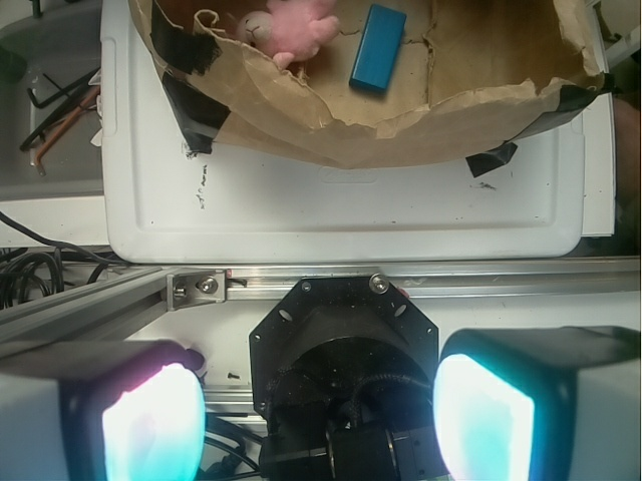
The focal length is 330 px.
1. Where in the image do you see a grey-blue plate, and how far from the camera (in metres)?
Grey-blue plate not visible.
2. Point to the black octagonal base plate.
(344, 337)
